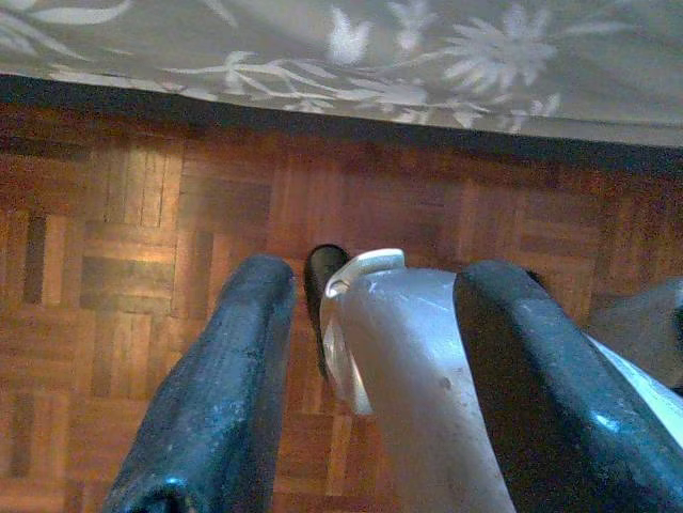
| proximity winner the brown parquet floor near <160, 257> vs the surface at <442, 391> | the surface at <442, 391> |
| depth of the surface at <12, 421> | 0.66m |
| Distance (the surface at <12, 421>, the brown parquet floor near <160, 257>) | 0.35m |
